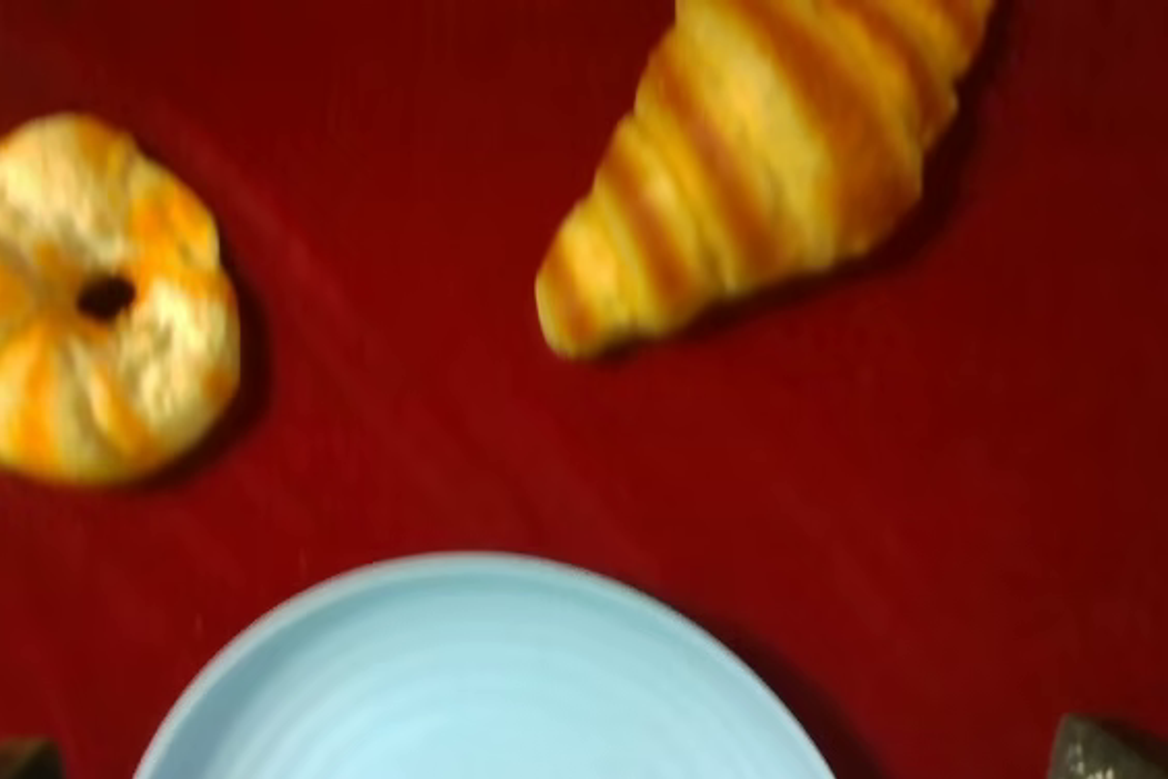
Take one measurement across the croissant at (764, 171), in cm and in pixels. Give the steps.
Physical span ≈ 7.8 cm
Endpoints: (634, 103), (886, 235)
Span in pixels = √((886 - 634)² + (235 - 103)²) = 284 px
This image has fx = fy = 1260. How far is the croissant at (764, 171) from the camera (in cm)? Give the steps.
Distance from the camera = focal length × physical span / span in pixels = 1260 × 7.8 / 284 = 34.6 cm
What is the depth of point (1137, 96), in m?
0.362
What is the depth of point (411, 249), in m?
0.391
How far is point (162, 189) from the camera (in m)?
0.395
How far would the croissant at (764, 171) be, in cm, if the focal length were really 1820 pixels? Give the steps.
Distance from the camera = focal length × physical span / span in pixels = 1820 × 7.8 / 284 = 50.0 cm
